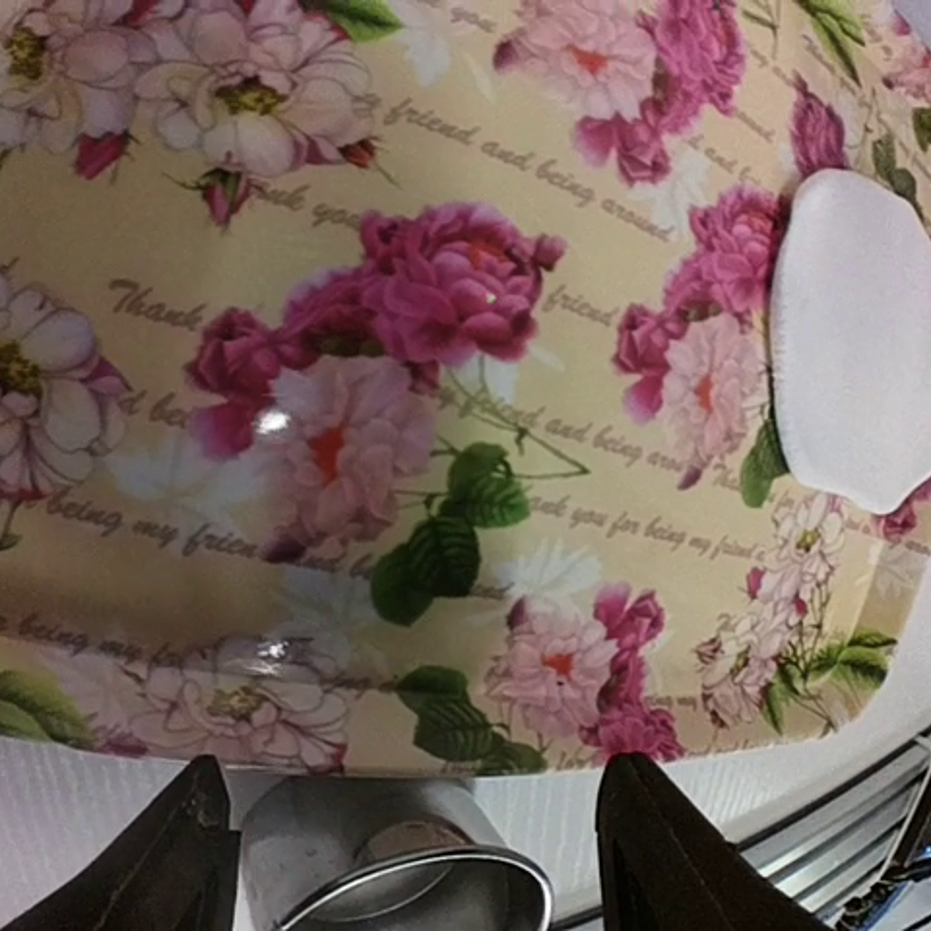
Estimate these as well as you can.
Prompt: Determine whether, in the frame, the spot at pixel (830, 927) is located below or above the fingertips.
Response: below

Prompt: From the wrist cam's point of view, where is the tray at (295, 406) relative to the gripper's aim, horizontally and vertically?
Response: left 0.021 m, up 0.048 m

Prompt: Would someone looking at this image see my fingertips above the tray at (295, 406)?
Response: no

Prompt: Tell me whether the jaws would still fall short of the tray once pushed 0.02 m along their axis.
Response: yes

